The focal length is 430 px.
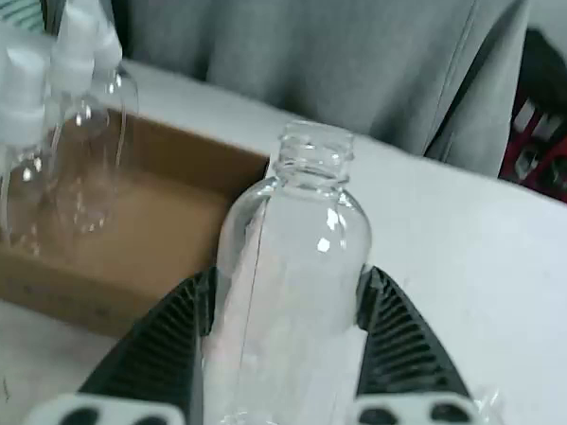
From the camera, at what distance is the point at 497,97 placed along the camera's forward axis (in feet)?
1.582

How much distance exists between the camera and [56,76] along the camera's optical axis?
0.240 m

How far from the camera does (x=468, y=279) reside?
1.260 feet

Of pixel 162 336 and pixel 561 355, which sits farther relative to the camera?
pixel 561 355

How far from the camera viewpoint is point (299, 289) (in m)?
0.122

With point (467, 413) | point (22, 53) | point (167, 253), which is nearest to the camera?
point (467, 413)

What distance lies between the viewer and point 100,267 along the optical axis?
0.299 meters

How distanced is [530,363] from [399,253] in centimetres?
13.3

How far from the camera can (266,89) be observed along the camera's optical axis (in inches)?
20.44

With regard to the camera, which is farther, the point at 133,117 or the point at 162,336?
the point at 133,117

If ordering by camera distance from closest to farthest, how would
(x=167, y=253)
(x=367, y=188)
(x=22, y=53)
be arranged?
(x=22, y=53) → (x=167, y=253) → (x=367, y=188)

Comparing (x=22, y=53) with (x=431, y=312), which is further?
(x=431, y=312)

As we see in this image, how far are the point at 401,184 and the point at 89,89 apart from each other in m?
0.330

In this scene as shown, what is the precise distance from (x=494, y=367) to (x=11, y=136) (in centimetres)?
34.9

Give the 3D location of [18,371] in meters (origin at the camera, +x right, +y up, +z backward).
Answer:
(-0.150, -0.090, -0.244)

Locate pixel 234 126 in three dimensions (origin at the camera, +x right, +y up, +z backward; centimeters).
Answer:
(-5.5, 9.7, -48.4)

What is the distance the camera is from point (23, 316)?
0.267 meters

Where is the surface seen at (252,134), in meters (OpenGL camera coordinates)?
(-0.035, 0.086, -0.477)

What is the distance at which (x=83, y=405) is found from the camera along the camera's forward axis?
73 millimetres

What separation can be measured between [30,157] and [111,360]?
0.196 meters

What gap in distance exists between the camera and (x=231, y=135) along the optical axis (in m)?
0.468

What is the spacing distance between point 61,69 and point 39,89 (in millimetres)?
30
